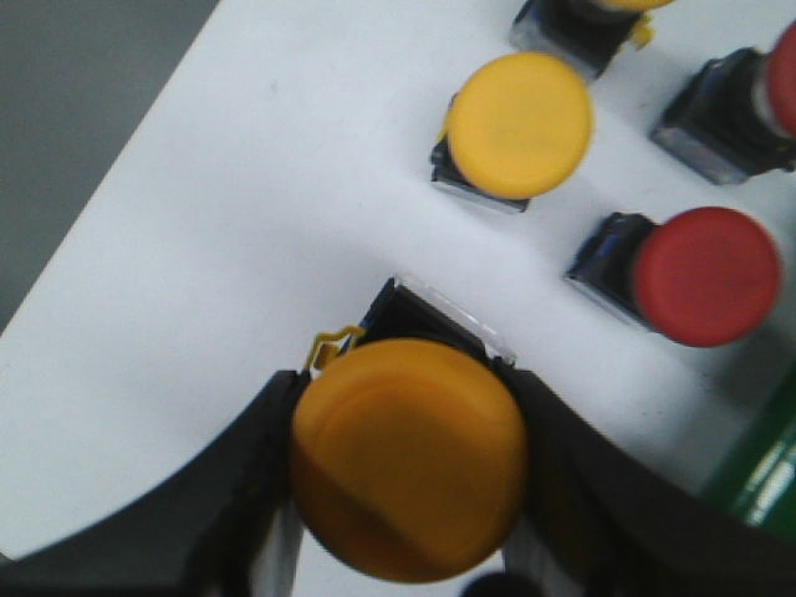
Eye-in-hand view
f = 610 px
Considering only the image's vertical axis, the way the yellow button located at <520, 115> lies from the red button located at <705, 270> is up.
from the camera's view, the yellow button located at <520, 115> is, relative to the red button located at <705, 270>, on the left.
